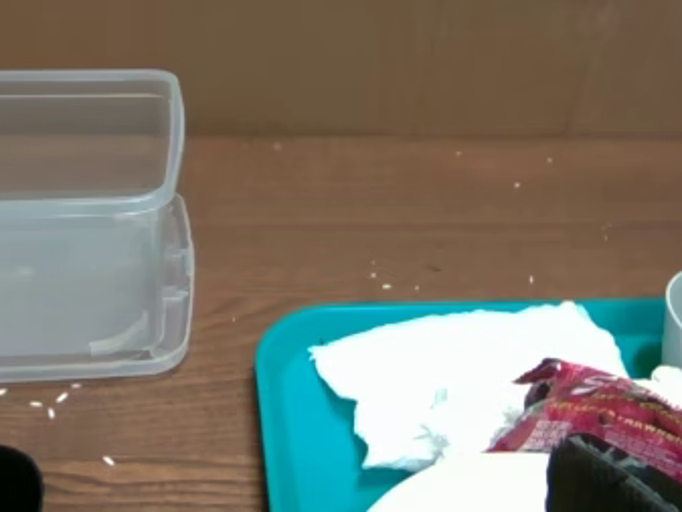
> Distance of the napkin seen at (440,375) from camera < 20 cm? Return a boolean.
False
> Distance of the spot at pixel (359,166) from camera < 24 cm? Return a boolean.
False
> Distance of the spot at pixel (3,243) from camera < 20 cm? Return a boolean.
False
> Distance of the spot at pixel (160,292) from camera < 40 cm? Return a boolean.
True
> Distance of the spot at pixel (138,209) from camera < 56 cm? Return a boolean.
True
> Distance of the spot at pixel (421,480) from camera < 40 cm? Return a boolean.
True
